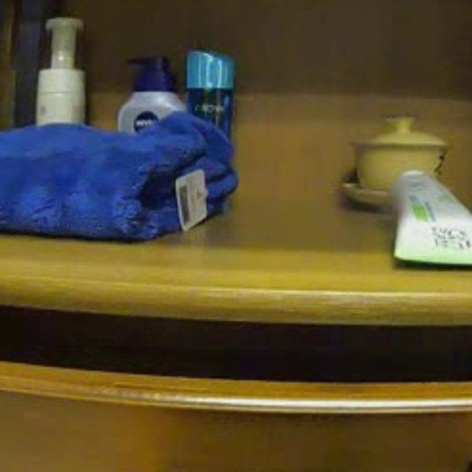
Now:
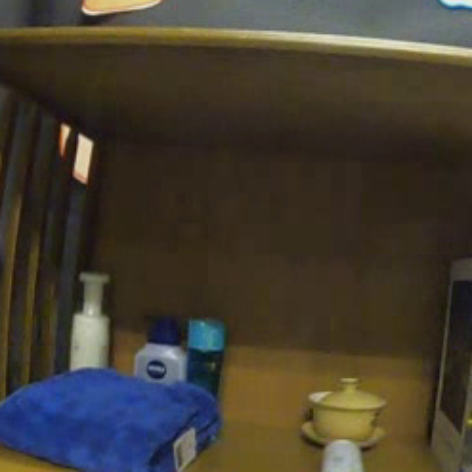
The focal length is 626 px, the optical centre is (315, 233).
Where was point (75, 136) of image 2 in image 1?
out of view
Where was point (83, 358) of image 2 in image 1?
[50, 118]
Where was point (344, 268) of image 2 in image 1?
out of view
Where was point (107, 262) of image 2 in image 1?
[81, 13]
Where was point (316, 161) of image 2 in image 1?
out of view
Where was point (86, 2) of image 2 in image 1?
out of view
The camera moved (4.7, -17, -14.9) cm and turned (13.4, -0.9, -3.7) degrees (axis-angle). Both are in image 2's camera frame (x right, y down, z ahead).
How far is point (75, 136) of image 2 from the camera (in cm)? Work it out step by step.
Match in image 1: out of view, so can't triangulate
Depth ≈ 69.5 cm
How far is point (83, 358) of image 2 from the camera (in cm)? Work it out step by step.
Match in image 1: (50, 118)
Lens distortion: too large to triangulate
Depth ≈ 68.4 cm
